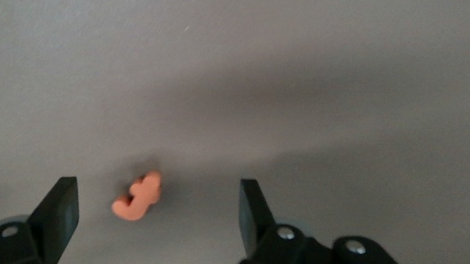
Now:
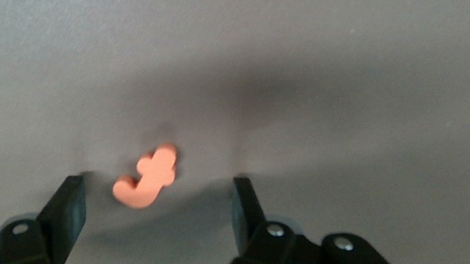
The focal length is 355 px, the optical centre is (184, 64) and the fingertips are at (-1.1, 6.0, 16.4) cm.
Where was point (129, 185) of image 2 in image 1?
[124, 203]
